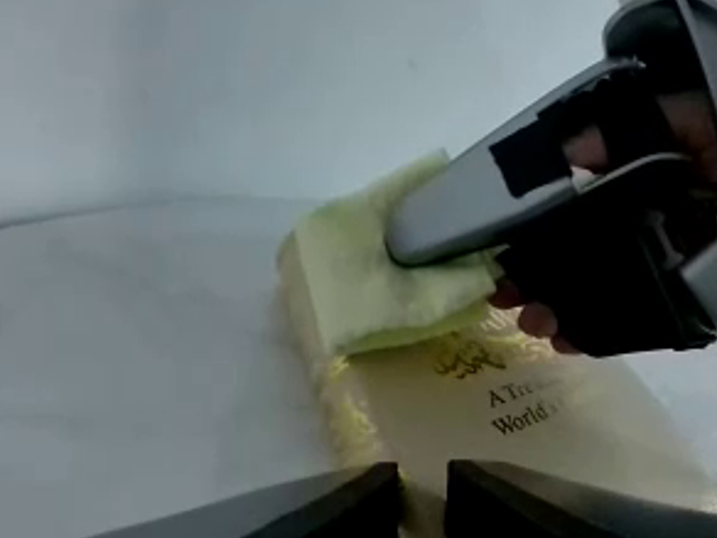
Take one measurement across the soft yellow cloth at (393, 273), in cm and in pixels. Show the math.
Physical size ≈ 6.7 cm
Edges: (358, 192), (422, 338)
Apparent size = √((422 - 358)² + (338 - 192)²) = 159 px
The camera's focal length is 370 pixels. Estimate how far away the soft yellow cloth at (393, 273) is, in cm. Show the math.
Distance from the camera = focal length × physical size / apparent size = 370 × 6.7 / 159 = 15.6 cm
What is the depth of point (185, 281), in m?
0.18
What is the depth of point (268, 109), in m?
0.22
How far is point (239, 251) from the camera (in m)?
0.21
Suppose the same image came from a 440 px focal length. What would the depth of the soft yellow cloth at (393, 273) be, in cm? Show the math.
Distance from the camera = focal length × physical size / apparent size = 440 × 6.7 / 159 = 18.5 cm
